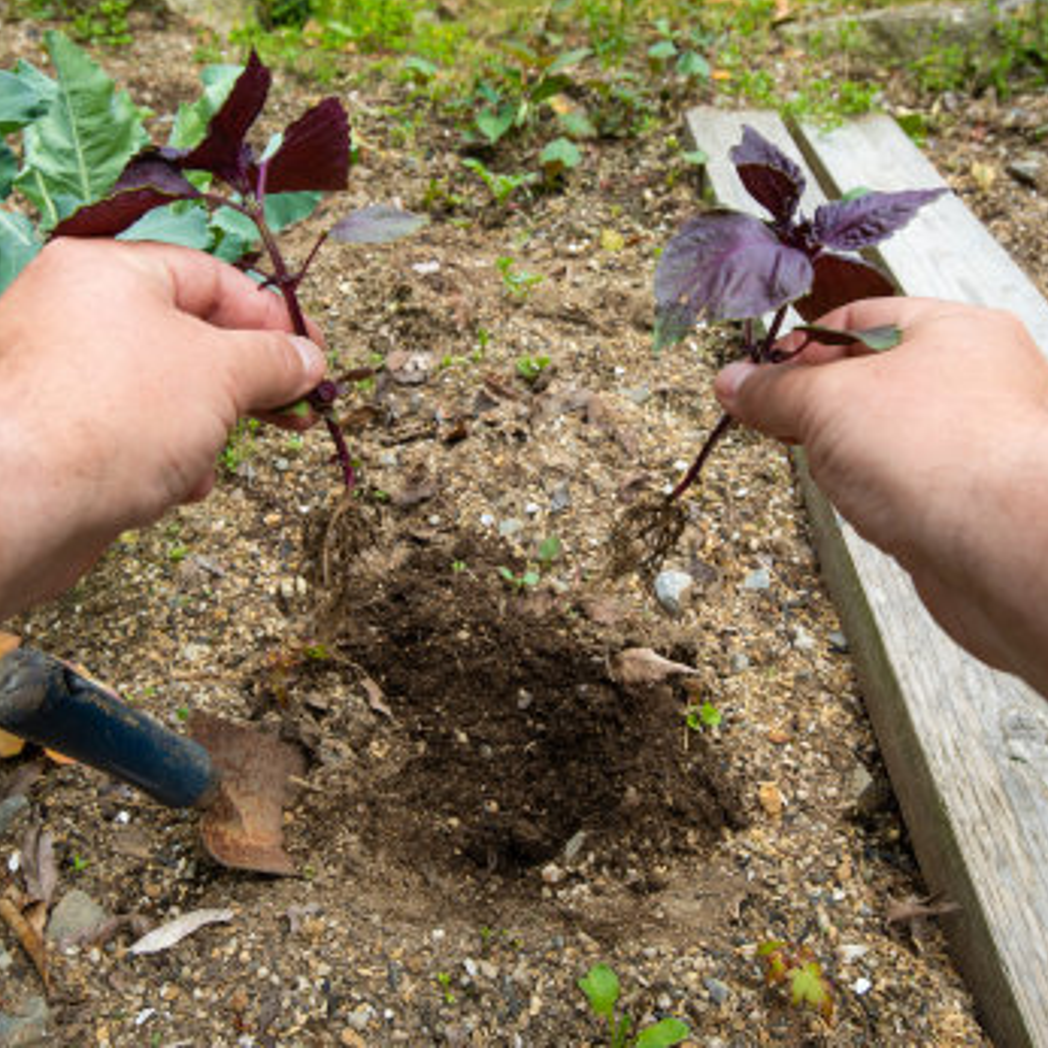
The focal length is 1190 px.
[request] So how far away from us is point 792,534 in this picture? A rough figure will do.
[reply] 82 centimetres
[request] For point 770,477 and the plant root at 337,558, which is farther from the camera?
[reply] point 770,477
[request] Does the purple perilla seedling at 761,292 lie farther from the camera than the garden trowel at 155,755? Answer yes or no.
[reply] no
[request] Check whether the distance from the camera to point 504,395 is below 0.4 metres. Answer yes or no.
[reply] no
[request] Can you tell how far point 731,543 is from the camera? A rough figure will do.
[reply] 81 centimetres
